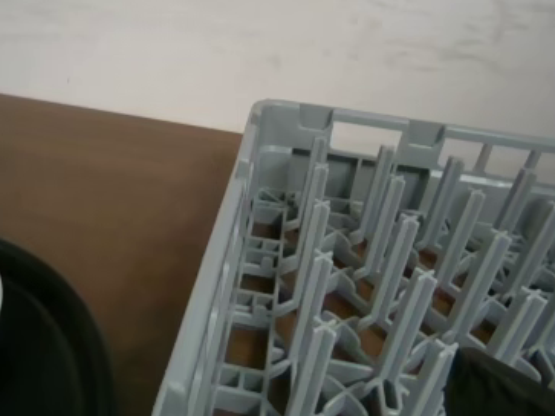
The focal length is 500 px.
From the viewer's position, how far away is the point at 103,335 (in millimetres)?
315

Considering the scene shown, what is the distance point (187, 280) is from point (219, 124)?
0.988ft

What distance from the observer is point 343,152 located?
18.34 inches

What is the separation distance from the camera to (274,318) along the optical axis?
336 mm

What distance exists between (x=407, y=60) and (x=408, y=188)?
0.174m

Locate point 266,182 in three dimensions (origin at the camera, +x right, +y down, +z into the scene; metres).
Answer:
(-0.012, -0.024, 0.475)

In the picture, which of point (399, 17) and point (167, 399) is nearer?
point (167, 399)

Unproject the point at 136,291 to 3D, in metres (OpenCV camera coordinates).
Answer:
(-0.104, 0.061, 0.358)

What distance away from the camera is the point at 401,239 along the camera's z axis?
33.1cm

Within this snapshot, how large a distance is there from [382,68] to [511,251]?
245mm

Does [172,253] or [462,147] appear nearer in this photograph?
[172,253]

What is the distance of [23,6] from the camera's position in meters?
0.575

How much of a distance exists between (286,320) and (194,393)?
0.149m

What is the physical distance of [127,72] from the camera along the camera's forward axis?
0.607m

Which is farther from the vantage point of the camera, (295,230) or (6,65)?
(6,65)

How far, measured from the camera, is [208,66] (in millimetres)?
594

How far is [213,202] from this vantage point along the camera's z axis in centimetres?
48.0

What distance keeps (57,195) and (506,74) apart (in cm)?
48.9

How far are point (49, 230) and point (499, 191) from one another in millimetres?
392

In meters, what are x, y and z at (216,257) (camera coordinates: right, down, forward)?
(-0.030, 0.024, 0.238)

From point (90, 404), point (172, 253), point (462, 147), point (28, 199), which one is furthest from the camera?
point (462, 147)

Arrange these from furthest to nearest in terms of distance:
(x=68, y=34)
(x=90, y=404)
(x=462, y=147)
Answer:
(x=68, y=34), (x=462, y=147), (x=90, y=404)

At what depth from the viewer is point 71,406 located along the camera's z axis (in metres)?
0.264
